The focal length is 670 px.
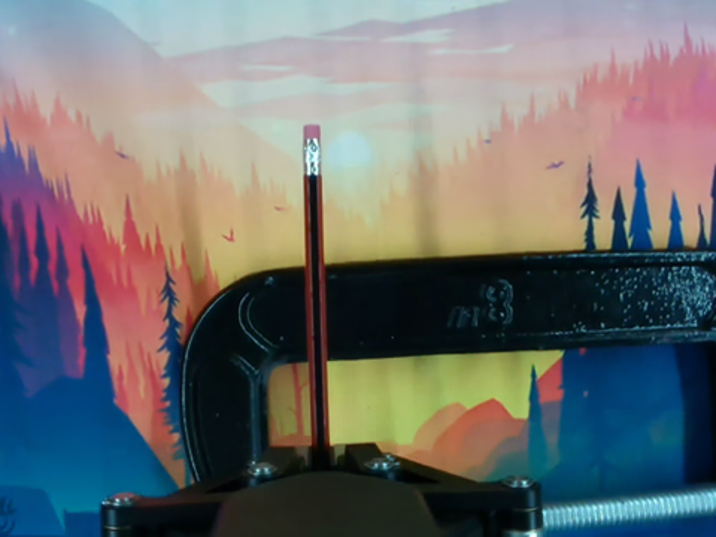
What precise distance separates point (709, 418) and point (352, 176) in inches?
8.48

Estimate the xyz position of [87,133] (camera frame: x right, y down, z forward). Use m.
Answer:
(-0.129, -0.064, 0.316)

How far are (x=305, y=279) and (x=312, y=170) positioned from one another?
0.053m

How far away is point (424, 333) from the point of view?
325mm

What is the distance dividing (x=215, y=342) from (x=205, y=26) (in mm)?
150

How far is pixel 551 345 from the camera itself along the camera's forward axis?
32.9cm

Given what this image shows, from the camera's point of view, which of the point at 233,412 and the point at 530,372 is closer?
the point at 233,412

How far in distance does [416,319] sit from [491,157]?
8.8 cm

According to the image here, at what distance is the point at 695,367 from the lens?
0.344 m

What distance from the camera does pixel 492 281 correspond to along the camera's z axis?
0.327 meters

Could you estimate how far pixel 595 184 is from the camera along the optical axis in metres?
0.338

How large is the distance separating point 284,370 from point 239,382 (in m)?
0.024

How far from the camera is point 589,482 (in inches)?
13.53

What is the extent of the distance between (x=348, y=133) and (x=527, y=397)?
15.8 cm

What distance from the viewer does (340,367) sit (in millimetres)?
332

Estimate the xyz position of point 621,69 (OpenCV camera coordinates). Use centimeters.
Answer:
(12.7, -9.6, 33.6)

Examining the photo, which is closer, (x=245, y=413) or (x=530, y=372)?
(x=245, y=413)

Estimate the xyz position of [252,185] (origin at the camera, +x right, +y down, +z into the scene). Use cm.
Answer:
(-5.1, -4.0, 32.5)

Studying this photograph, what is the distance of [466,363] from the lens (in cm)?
33.6

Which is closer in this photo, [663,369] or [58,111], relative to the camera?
[58,111]

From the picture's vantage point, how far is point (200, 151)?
1.056 feet
